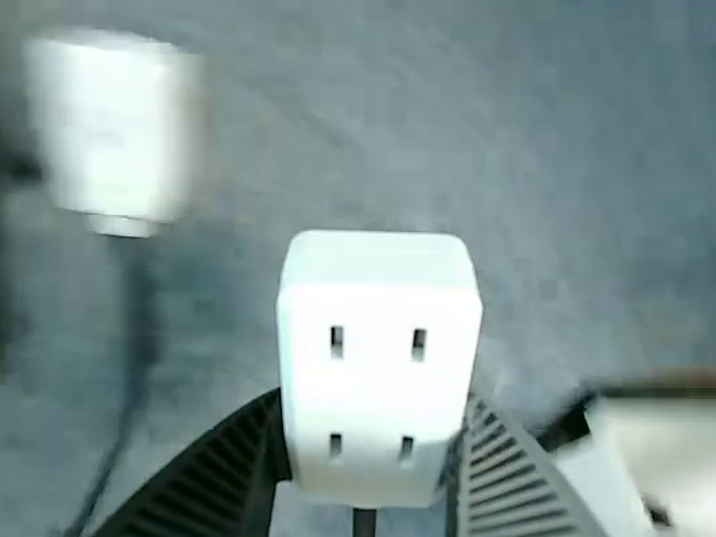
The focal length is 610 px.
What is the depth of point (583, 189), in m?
0.199
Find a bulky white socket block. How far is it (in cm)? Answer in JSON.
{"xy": [379, 309], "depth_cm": 9.9}
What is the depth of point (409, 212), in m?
0.202
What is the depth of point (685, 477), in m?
0.244
